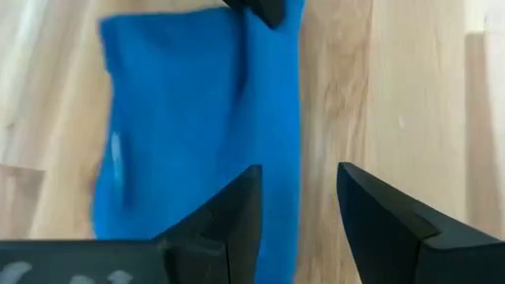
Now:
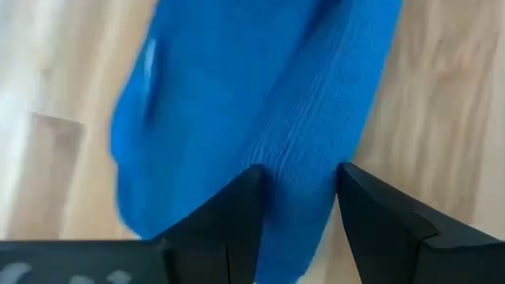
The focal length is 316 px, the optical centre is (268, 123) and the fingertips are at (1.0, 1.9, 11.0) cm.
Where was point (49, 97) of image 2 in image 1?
[11, 150]
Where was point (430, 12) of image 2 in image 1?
[320, 63]
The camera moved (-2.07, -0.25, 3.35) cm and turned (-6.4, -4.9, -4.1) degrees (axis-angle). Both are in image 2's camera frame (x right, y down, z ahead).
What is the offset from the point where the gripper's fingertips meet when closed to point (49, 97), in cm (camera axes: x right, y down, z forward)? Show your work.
Same point in image 1: (11, 150)
Lens distortion: small
With the camera's turn undone = (11, 150) rotated by (6.4, 4.9, 4.1) degrees = (53, 98)
Shift in x = 53 - 49 = 4 px, too small to triangulate
Depth by eye ≈ 17.1 cm
Right of the camera ≈ -12.1 cm
Down from the camera ≈ -1.4 cm
Offset = (right, down, depth) - fingertips = (-12.1, -1.4, 17.1) - (1.0, 1.9, 11.0) = (-13.1, -3.3, 6.1) cm
Between the fingers? no
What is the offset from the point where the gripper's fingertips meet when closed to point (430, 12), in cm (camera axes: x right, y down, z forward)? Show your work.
Same point in image 1: (320, 63)
Lens distortion: small
With the camera's turn undone = (320, 63) rotated by (6.4, 4.9, 4.1) degrees = (356, 29)
Shift in x = 356 - 430 = -74 px
Pixels from centre = 356 - 268 = 88 px
Depth = (focal length * move right - pixels from centre * move ahead) / shift = (316 * (-2.07) - 88 * 3.35) / (-74) = (-654.12 - 294.8) / (-74) = -948.92 / (-74) = 12.8 cm
Right of the camera = (x - centre x) * depth / focal length = (430 - 268) * 12.8 / 316 = 6.6 cm
Down from the camera = (y - centre y) * depth / focal length = (12 - 123) * 12.8 / 316 = -4.5 cm
Offset = (right, down, depth) - fingertips = (6.6, -4.5, 12.8) - (1.0, 1.9, 11.0) = (5.6, -6.4, 1.8) cm
Between the fingers? no
